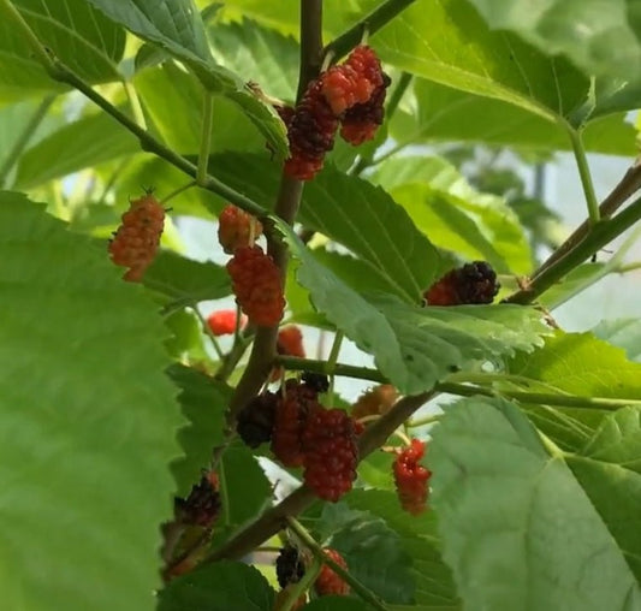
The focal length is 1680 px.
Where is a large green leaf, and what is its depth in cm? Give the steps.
Position in the image: (414, 327)
Opposite edges: (298, 279), (529, 349)
Size in the image = √((529 − 298)² + (349 − 279)²) = 241 px
True size ≈ 5.9 cm
Depth = focal length × true size ÷ size in the image = 1680 × 5.9 ÷ 241 = 41.1 cm
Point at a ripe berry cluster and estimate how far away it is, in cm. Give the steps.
Position in the image: (334, 108)
Opposite edges: (285, 171), (379, 60)
Size in the image = √((379 − 285)² + (171 − 60)²) = 145 px
True size ≈ 3.7 cm
Depth = focal length × true size ÷ size in the image = 1680 × 3.7 ÷ 145 = 42.9 cm
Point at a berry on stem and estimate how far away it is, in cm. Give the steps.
Position in the image: (309, 134)
Opposite edges: (302, 179), (319, 81)
Size in the image = √((319 − 302)² + (179 − 81)²) = 99 px
True size ≈ 2.5 cm
Depth = focal length × true size ÷ size in the image = 1680 × 2.5 ÷ 99 = 42.4 cm
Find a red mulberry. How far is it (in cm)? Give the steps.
Position in the image: (330, 452)
Opposite edges: (328, 409), (332, 502)
Size in the image = √((332 − 328)² + (502 − 409)²) = 93 px
True size ≈ 2.5 cm
Depth = focal length × true size ÷ size in the image = 1680 × 2.5 ÷ 93 = 45.2 cm
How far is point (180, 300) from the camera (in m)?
0.572
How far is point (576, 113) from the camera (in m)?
0.488
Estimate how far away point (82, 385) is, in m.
0.362
